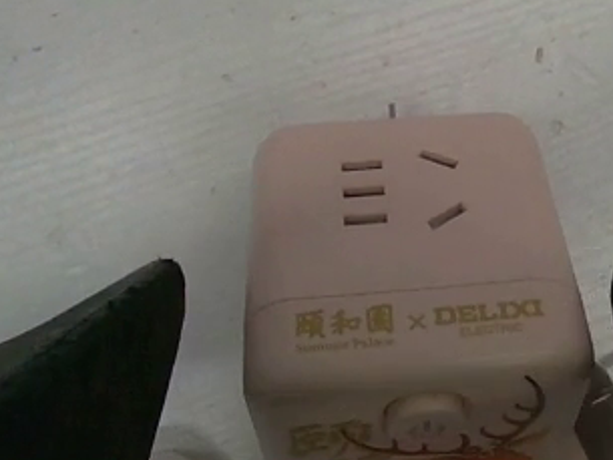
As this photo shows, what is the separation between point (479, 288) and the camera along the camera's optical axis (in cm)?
12.4

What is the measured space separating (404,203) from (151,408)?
0.06 m

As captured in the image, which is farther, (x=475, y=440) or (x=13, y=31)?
(x=13, y=31)

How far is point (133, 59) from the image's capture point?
7.62 inches

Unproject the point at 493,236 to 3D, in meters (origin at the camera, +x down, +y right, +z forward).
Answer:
(0.001, 0.031, 0.130)

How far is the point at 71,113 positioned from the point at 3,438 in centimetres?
11.4

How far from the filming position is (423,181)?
13.9 centimetres

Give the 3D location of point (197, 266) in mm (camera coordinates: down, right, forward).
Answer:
(8, -25, 197)

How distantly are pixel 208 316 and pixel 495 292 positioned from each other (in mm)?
92

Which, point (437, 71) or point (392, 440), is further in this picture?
point (437, 71)

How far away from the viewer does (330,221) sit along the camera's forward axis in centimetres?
13.6

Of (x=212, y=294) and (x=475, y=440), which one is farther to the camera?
(x=212, y=294)

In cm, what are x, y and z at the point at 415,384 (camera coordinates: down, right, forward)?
(2.3, 1.7, 12.0)

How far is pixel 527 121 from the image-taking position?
0.19 metres

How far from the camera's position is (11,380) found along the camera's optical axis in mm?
99

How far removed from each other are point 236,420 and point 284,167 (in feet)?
0.26

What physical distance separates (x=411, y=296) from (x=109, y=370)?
0.150 ft

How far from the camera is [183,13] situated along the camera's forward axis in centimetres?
19.2

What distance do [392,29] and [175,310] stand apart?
0.09 meters

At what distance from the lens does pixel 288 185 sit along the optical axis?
0.14m

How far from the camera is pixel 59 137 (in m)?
0.20
